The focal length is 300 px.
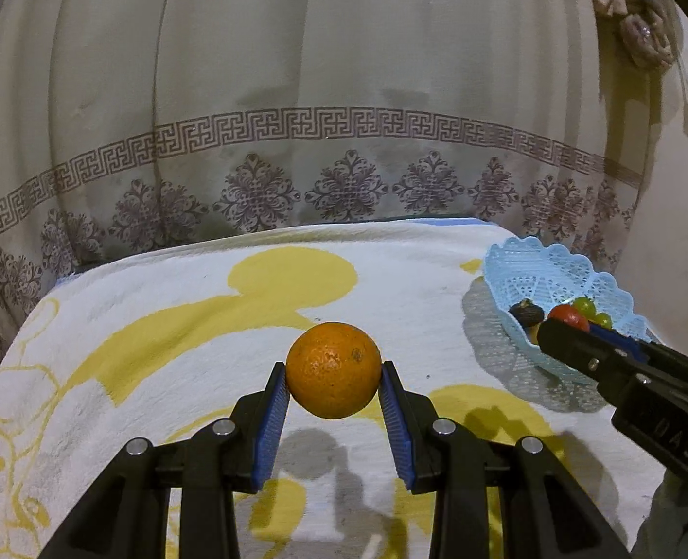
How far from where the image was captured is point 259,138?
0.399m

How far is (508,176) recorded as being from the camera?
0.532m

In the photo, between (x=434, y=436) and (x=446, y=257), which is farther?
(x=446, y=257)

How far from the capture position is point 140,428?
169mm

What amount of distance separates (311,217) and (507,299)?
0.332m

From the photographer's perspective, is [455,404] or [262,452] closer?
[262,452]

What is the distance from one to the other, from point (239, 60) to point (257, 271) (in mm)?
301

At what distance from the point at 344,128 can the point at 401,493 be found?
44.8cm

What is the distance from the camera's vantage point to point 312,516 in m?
0.140

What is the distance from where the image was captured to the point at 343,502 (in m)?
0.148

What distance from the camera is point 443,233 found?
412 mm

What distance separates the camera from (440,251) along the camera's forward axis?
1.252 feet

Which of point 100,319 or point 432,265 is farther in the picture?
point 432,265

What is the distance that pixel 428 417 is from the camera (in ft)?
0.272

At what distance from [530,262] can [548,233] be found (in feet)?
1.134

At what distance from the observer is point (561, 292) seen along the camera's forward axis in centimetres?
30.2

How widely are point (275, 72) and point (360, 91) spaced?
12.8 cm

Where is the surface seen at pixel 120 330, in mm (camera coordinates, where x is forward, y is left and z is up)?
(243, 231, -50)

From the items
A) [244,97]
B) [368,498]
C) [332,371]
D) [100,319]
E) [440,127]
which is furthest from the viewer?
[440,127]

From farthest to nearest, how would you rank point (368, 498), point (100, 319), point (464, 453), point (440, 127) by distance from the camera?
point (440, 127), point (100, 319), point (368, 498), point (464, 453)

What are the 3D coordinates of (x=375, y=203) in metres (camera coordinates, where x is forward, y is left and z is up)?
(0.513, -0.056, 0.133)

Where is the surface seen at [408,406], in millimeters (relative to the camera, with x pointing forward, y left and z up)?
(87, -21, -40)

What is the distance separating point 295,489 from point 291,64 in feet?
1.573
